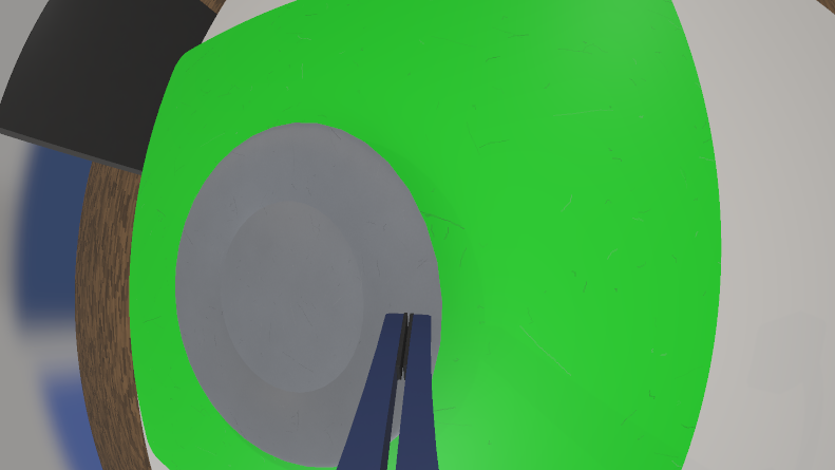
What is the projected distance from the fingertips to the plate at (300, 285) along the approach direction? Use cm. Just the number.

3.4

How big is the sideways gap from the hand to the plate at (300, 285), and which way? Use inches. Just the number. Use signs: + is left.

2.4

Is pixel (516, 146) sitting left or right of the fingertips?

right

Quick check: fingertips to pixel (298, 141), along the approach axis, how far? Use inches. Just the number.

2.5

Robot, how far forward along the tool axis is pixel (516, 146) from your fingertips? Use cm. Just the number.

5.2

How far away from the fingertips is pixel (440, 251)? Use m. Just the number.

0.037

